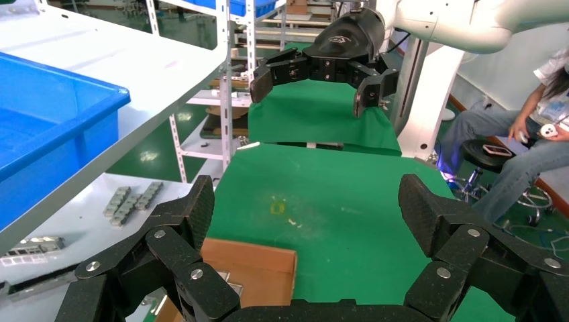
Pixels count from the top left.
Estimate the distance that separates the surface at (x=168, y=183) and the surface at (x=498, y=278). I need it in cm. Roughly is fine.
It comes to 92 cm.

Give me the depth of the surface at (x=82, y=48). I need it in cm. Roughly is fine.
About 61 cm.

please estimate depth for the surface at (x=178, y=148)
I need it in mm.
1697 mm from the camera.

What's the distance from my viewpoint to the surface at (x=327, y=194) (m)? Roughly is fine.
Depth: 0.73 m.

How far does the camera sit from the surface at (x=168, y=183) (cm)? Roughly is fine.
The surface at (x=168, y=183) sits about 91 cm away.

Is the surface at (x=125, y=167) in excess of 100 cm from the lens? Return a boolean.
true

